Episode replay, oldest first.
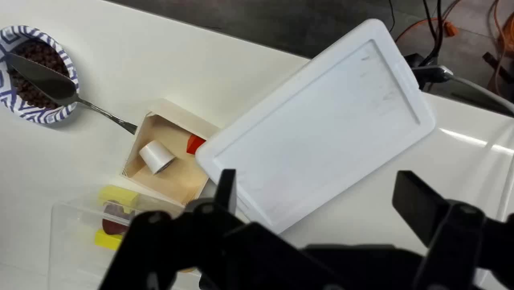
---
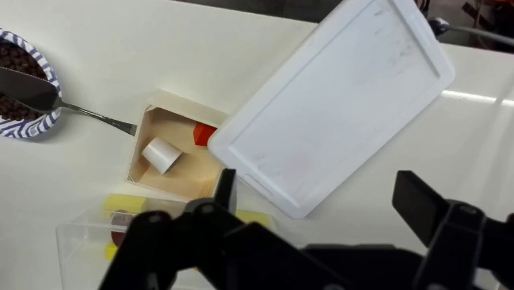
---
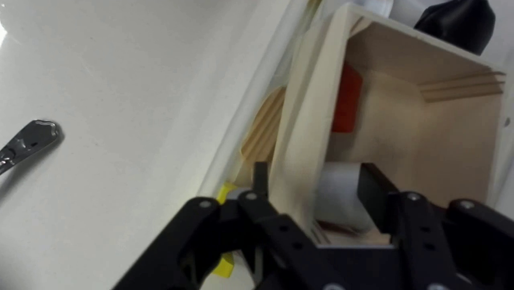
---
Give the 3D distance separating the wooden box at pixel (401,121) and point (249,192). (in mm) approximately 186 mm
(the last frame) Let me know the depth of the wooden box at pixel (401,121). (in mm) approximately 254 mm
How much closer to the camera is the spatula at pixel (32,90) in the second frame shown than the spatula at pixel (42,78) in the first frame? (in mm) 60 mm
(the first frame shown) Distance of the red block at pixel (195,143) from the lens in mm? approximately 480 mm
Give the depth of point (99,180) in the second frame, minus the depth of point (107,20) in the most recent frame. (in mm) 285 mm
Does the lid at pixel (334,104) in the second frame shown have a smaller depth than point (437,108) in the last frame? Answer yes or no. no
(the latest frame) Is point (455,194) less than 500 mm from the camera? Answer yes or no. yes
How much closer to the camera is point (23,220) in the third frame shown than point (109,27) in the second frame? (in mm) 193 mm
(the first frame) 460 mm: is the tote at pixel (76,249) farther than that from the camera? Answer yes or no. yes
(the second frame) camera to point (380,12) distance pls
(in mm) approximately 383 mm
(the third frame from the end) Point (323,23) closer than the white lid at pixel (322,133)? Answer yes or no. no
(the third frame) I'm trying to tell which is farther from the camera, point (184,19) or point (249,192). point (184,19)
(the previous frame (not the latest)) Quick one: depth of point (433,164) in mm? approximately 498 mm
